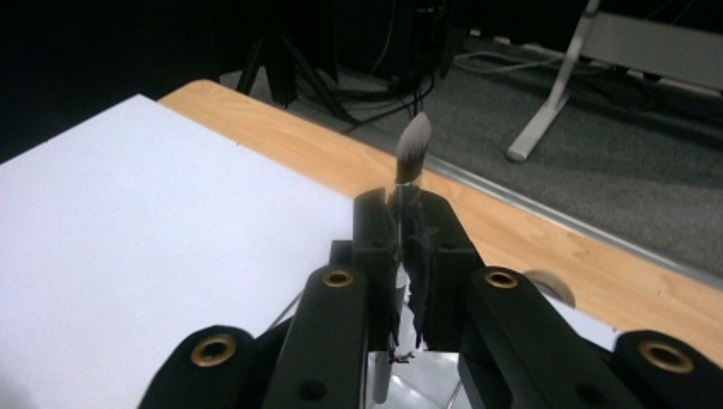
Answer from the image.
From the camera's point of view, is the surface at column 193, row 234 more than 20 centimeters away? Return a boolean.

True

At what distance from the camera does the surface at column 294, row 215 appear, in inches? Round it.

Approx. 14 inches

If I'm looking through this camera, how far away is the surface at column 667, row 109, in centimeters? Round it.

Approx. 150 centimeters

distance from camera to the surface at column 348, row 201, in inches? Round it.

Approx. 14 inches

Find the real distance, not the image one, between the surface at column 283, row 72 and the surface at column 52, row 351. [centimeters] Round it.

Approx. 139 centimeters

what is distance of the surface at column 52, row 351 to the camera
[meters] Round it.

Approx. 0.27 meters

